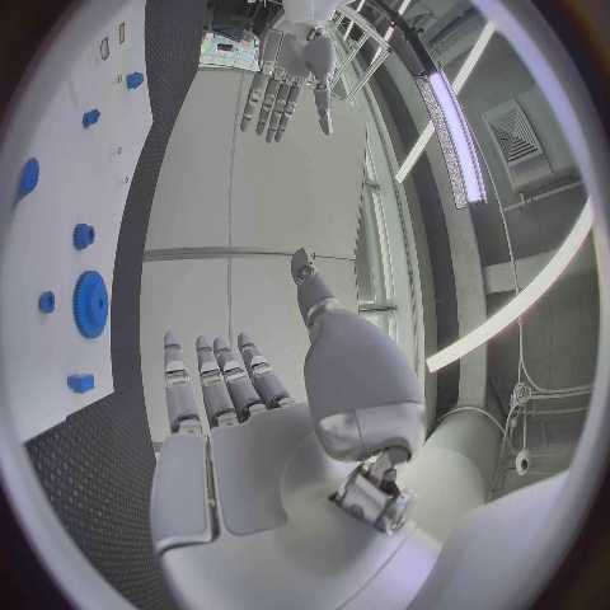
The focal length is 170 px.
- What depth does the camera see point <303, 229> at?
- 0.948m
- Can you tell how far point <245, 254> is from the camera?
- 0.835m
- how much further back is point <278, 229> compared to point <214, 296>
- 0.120m
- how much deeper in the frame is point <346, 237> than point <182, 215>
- 0.304m
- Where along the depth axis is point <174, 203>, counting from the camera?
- 0.728m
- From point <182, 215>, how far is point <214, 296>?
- 0.413m
